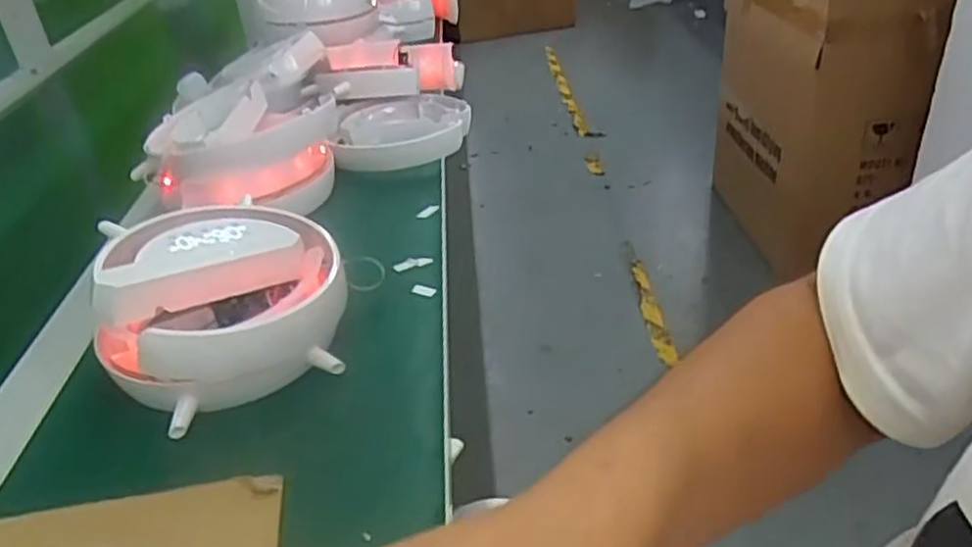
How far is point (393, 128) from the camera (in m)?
0.738
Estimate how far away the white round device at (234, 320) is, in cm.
48.3
